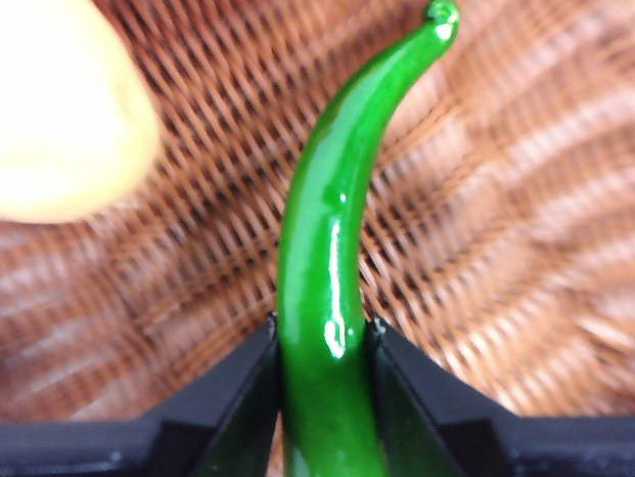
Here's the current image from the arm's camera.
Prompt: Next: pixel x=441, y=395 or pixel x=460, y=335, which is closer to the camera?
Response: pixel x=441, y=395

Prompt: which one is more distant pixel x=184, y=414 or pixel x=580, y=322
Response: pixel x=580, y=322

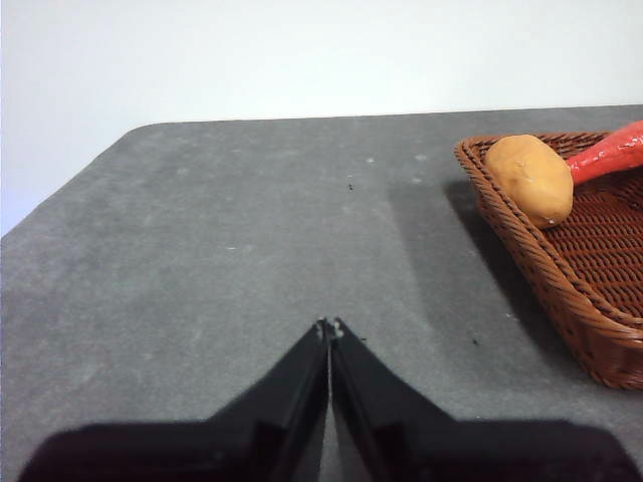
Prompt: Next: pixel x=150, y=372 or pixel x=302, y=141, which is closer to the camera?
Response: pixel x=150, y=372

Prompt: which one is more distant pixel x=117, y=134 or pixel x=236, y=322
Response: pixel x=117, y=134

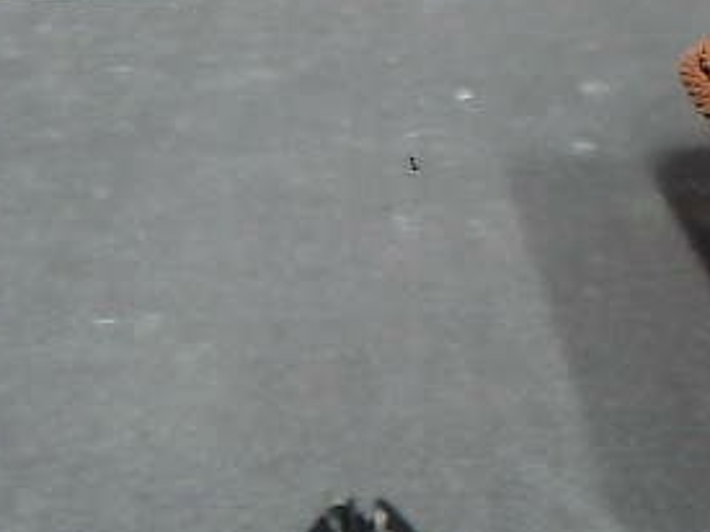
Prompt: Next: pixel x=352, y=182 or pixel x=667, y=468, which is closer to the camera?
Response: pixel x=667, y=468

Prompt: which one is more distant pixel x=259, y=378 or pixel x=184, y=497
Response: pixel x=259, y=378

